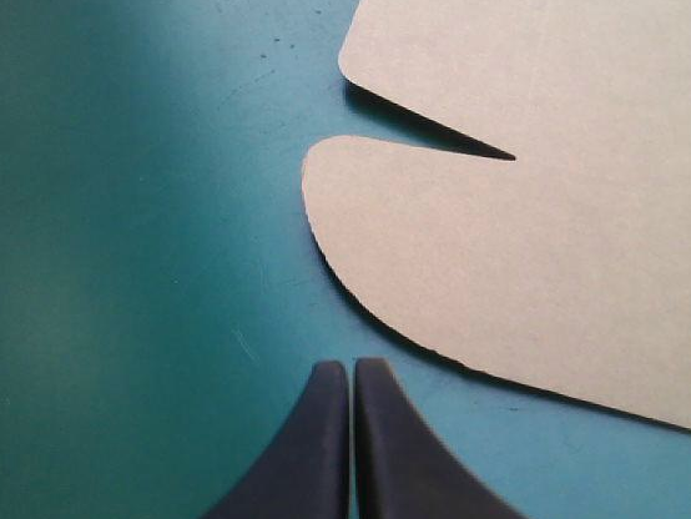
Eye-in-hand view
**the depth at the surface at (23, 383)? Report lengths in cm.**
roughly 26.5 cm

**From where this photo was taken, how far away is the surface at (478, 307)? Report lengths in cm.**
roughly 25.8 cm

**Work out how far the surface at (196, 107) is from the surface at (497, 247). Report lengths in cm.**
roughly 17.2 cm

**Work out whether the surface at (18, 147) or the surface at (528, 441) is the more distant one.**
the surface at (18, 147)

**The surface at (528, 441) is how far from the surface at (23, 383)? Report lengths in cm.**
roughly 20.7 cm

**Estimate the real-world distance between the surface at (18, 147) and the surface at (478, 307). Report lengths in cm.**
roughly 24.9 cm

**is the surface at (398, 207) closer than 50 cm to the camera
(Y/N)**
Y

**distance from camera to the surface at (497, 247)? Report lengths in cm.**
roughly 26.9 cm

